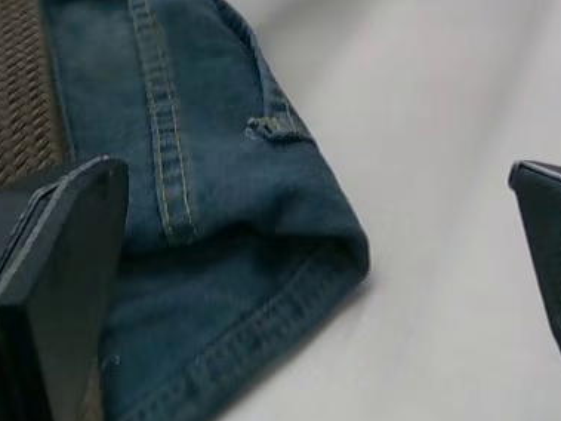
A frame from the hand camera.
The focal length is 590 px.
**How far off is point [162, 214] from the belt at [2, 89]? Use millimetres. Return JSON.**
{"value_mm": 87}

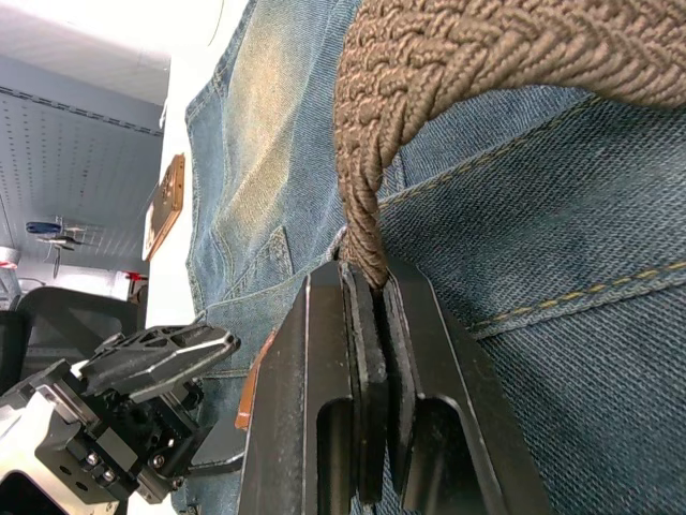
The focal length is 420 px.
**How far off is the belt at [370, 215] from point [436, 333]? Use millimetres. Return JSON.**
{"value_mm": 24}

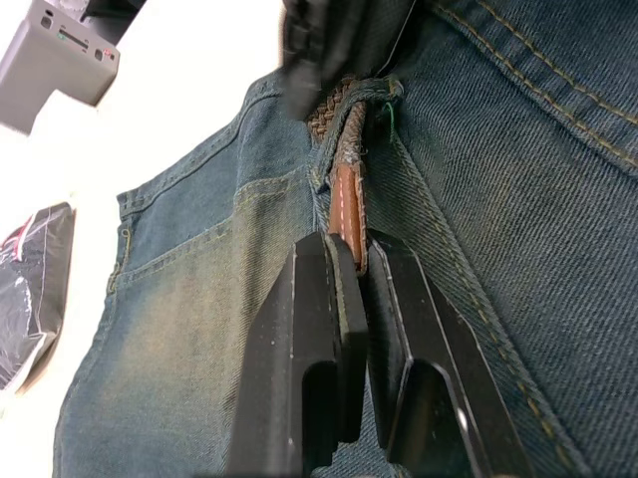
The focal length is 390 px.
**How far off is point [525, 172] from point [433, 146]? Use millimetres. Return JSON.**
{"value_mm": 28}

